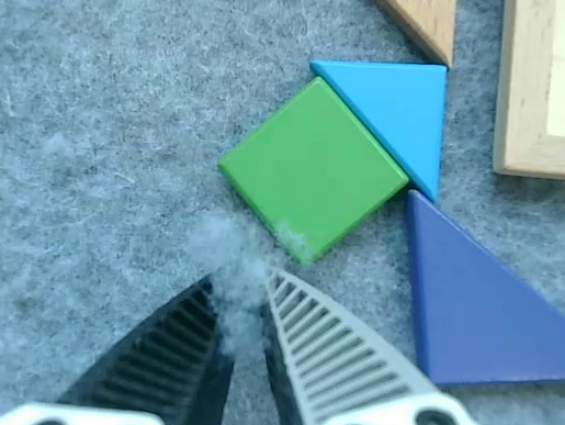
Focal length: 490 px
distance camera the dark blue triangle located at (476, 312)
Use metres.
Approximately 0.117 m
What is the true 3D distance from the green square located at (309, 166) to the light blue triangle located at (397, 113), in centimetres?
Approximately 2.5 cm
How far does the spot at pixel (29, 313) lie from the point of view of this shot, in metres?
Approximately 0.134 m
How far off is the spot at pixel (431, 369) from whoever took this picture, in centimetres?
Approximately 11.7 cm
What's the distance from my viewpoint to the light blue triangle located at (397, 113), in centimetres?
Approximately 12.0 cm
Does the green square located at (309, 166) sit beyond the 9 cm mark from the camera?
Yes
